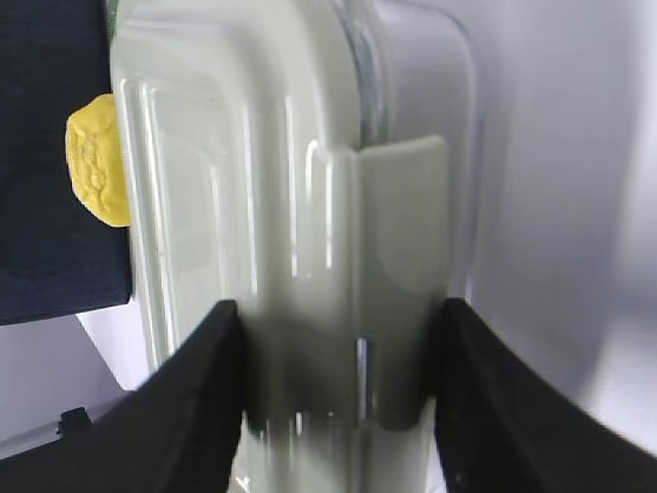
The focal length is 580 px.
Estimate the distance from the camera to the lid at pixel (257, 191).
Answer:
The depth at the lid at pixel (257, 191) is 9.7 centimetres.
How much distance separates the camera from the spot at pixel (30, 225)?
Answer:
The depth at the spot at pixel (30, 225) is 35.9 centimetres.
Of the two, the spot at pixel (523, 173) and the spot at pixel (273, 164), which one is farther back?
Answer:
Of the spot at pixel (523, 173) and the spot at pixel (273, 164), the more distant from the viewpoint is the spot at pixel (523, 173).
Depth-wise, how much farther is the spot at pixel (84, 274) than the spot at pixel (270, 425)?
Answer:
From the camera, the spot at pixel (84, 274) is more distant than the spot at pixel (270, 425) by 28.3 centimetres.
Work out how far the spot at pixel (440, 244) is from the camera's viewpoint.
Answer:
The camera sees the spot at pixel (440, 244) at a depth of 10.1 centimetres.
